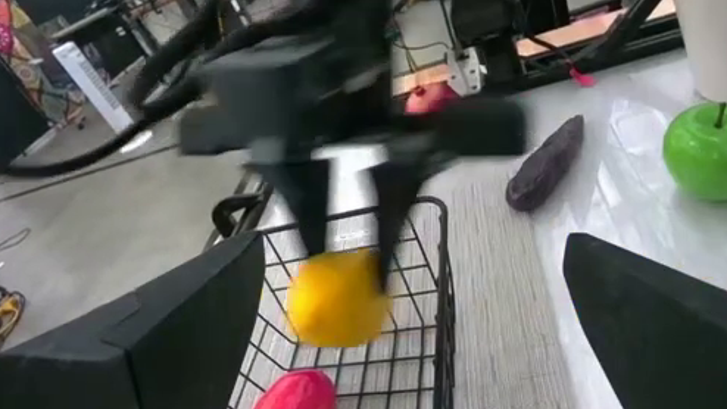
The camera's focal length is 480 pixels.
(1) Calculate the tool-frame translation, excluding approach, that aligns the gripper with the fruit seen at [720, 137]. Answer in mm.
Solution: Right 262mm, then down 48mm.
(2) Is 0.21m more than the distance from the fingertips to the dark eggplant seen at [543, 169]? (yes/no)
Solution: No.
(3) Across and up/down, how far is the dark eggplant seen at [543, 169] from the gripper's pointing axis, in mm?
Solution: Right 158mm, then down 107mm.
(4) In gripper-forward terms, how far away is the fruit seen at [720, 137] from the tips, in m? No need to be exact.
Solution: 0.26m.
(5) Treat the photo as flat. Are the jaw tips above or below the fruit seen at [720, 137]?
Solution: Below.
